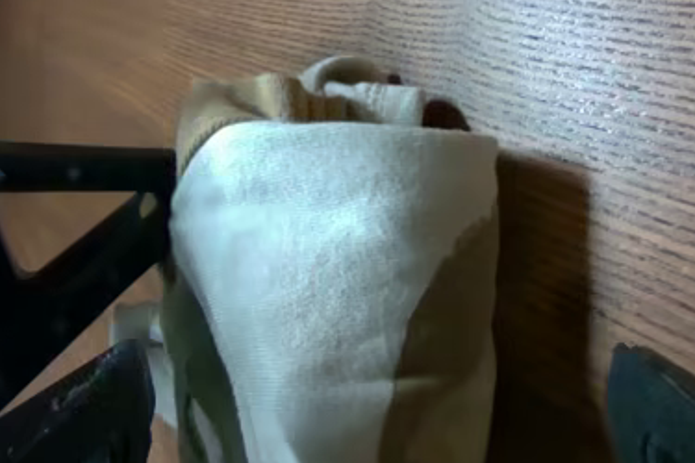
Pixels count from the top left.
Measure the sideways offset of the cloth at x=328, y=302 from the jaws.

Left by 1.2 centimetres.

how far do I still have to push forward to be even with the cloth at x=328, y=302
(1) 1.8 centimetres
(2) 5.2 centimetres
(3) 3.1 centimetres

(1)

